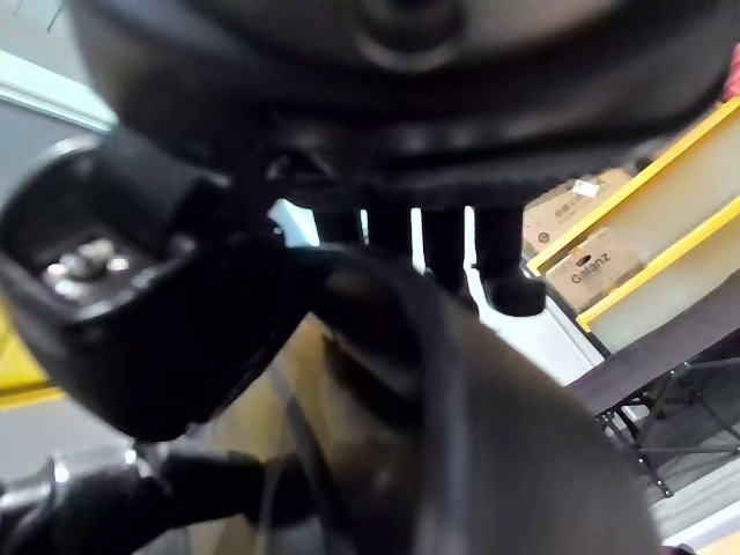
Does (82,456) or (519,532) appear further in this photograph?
(82,456)

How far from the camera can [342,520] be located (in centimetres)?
7.2

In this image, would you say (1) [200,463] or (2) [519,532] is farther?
(1) [200,463]

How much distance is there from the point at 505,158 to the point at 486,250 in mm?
53

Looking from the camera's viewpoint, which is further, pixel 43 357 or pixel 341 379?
pixel 341 379

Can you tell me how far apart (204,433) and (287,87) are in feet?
0.255

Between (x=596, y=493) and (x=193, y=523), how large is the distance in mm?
79

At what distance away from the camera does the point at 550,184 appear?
0.068 metres

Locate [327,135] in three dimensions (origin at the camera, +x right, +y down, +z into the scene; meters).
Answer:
(-0.008, -0.023, 0.055)

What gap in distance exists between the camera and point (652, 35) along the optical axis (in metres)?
0.046

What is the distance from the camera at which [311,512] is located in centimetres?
7.4

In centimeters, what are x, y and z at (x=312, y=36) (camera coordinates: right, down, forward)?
(-0.8, -3.2, 4.6)

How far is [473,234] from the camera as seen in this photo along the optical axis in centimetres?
11.8

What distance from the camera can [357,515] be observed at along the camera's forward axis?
70 mm

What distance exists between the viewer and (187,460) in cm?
7.7

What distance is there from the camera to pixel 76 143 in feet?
0.182

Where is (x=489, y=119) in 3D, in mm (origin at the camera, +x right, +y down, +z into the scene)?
(17, -25, 53)

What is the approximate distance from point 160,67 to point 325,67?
22 mm

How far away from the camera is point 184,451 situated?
7.7 centimetres

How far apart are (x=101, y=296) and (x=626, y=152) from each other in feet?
0.284
